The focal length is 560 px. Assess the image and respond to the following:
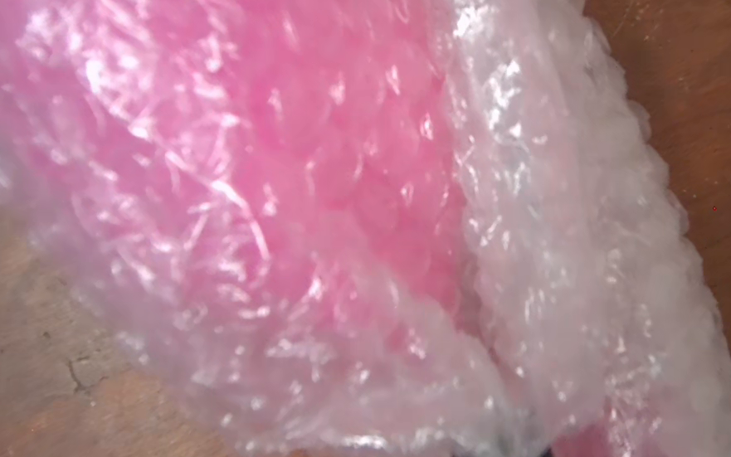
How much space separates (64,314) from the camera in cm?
16.3

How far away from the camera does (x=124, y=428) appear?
167 mm

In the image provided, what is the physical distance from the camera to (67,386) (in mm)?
166

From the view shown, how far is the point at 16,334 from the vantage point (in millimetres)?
164

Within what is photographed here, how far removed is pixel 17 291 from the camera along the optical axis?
0.163m

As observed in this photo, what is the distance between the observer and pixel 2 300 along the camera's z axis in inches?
6.42

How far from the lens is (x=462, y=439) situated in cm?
8.6

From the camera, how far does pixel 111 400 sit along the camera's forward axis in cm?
16.6
